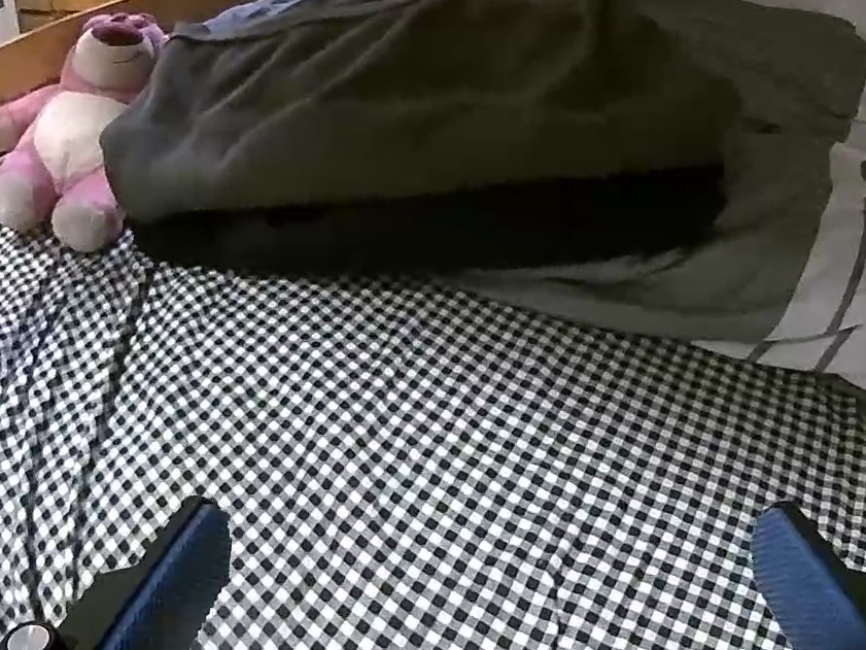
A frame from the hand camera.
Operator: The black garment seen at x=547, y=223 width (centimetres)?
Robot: Roughly 6.0 centimetres
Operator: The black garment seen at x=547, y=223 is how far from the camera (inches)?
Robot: Roughly 18.3 inches
